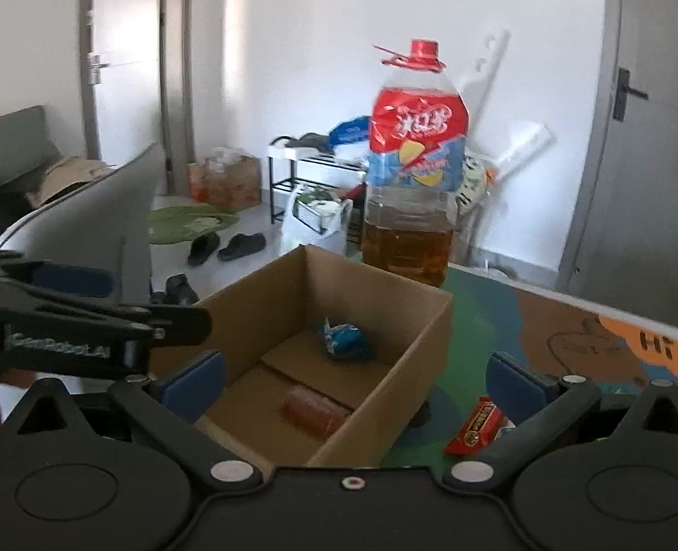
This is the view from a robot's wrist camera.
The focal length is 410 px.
Weighing the red wrapped snack bar at column 477, row 426 against the spot at pixel column 197, row 286 for camera distance, the nearer is the red wrapped snack bar at column 477, row 426.
Going straight from the spot at pixel column 197, row 286 to the red wrapped snack bar at column 477, row 426 covers 170 cm.
The spot at pixel column 573, row 12 has a depth from the camera of 126 cm.
